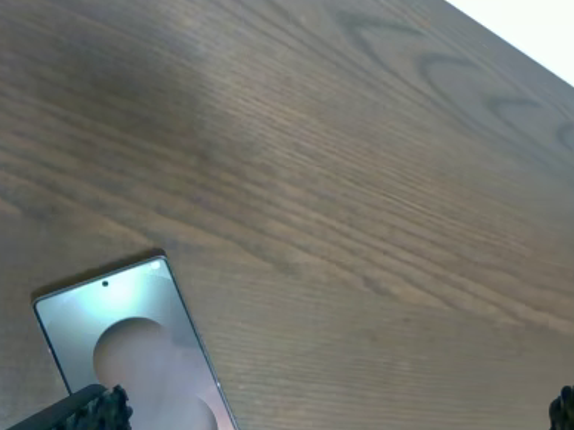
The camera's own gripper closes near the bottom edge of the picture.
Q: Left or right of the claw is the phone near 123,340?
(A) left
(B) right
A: A
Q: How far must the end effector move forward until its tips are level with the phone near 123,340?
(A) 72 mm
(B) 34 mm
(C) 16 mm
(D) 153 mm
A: D
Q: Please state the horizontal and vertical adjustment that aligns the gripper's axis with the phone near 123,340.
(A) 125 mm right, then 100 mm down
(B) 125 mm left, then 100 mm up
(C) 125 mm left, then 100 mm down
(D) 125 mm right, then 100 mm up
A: C
